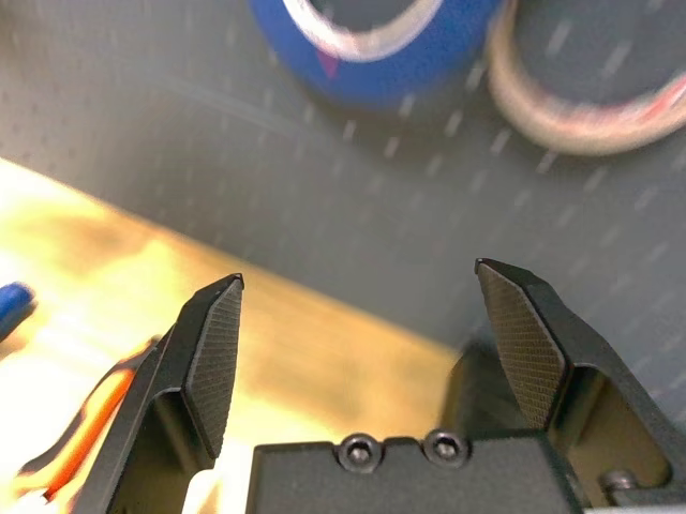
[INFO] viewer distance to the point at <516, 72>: 8 in
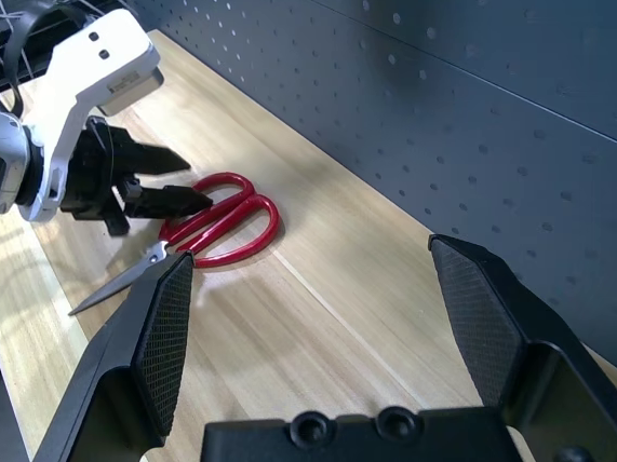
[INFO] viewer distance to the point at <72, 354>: 10 in
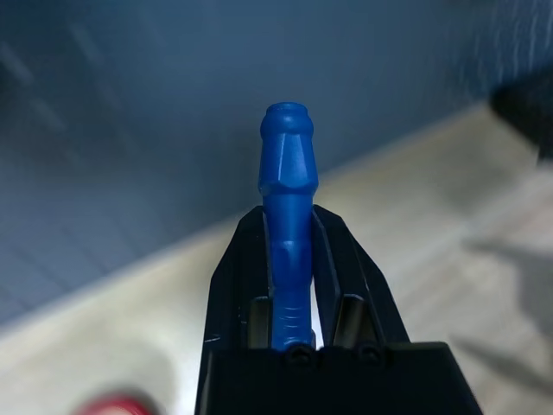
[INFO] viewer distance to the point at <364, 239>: 11 in
